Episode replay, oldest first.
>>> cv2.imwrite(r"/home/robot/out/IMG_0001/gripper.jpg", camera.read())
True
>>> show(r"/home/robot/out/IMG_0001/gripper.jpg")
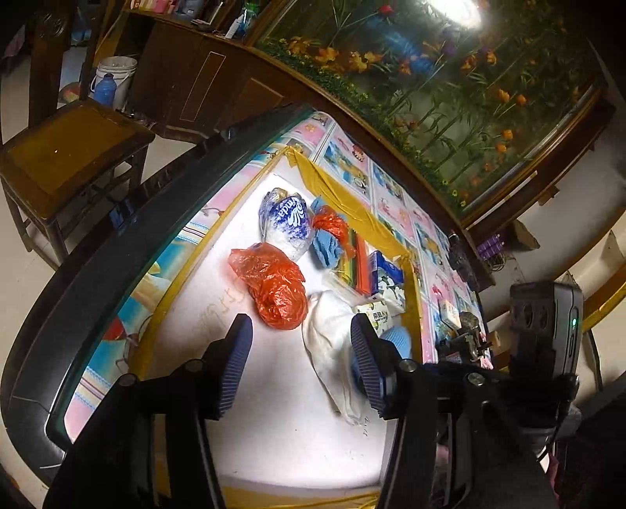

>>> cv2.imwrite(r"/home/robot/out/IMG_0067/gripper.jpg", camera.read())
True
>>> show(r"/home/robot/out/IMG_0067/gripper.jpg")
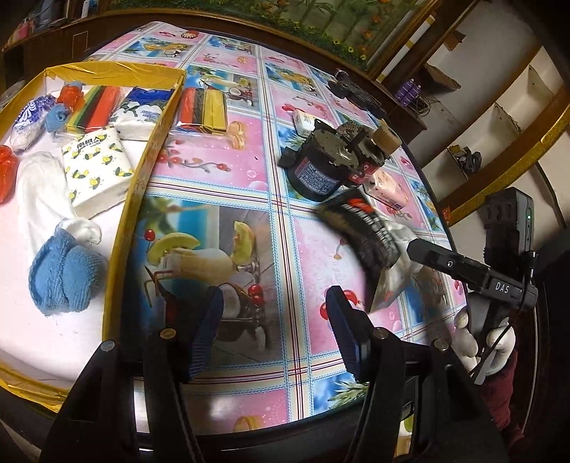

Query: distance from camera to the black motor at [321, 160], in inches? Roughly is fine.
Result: 7in.
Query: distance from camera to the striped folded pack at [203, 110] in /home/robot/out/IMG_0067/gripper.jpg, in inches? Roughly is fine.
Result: 8in.
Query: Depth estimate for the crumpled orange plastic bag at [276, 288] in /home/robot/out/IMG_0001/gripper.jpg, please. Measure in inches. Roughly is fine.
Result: 6in.
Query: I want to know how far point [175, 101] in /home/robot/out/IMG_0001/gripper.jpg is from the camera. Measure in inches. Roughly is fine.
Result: 41in.
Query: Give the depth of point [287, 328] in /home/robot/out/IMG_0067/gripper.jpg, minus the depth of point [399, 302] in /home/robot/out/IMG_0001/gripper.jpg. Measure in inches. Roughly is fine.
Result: -4in.
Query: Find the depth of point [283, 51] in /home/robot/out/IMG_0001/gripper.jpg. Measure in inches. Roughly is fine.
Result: 37in.
